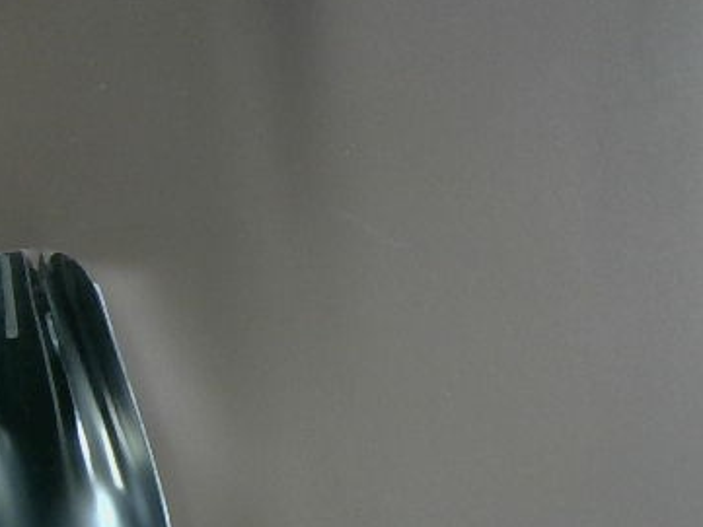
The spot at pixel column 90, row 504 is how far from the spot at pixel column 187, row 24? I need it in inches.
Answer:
Roughly 5.9 inches
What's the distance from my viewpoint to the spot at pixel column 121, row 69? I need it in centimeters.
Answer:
Roughly 29.3 centimeters
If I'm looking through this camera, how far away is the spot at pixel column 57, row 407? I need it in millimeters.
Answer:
Roughly 278 millimeters
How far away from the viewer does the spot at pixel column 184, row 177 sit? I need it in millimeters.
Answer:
Roughly 294 millimeters
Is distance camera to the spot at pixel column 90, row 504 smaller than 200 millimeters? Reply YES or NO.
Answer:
NO
